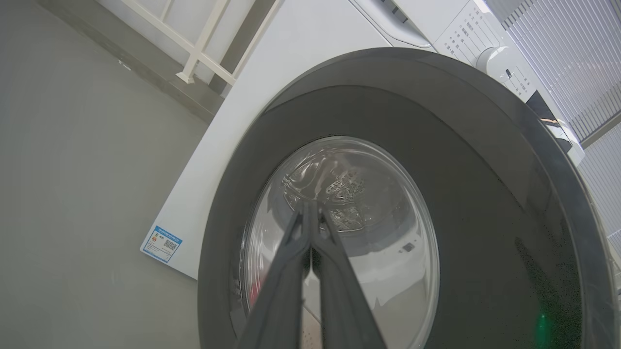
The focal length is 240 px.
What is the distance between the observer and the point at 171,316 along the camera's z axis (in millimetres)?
593

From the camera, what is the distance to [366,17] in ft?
1.139

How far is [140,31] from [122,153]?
0.778 m

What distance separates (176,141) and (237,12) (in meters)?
0.653

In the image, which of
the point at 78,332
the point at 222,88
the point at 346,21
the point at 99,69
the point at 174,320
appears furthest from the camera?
the point at 222,88

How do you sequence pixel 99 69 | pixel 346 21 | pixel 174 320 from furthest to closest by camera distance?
1. pixel 99 69
2. pixel 174 320
3. pixel 346 21

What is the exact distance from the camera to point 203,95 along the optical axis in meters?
1.182

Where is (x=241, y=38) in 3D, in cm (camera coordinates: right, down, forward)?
(-33.6, -70.7, 110.8)

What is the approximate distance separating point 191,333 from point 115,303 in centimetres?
19.5

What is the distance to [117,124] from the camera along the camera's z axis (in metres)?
0.868

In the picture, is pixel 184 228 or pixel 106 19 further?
pixel 106 19

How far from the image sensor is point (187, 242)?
60.4 centimetres

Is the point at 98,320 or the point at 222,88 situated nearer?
the point at 98,320

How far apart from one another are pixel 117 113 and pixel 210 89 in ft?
1.610

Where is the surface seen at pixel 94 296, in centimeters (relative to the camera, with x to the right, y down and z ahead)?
(-50.0, 25.5, 51.7)

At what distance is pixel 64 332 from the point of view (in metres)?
0.444

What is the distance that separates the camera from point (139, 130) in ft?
3.005

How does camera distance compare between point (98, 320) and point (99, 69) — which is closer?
point (98, 320)

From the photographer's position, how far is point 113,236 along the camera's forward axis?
62.7cm

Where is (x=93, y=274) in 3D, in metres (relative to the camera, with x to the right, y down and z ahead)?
(-0.528, 0.213, 0.545)

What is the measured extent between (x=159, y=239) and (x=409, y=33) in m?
0.709

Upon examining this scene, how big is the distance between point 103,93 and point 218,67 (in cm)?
49.9

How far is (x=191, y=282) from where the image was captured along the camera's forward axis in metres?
0.685
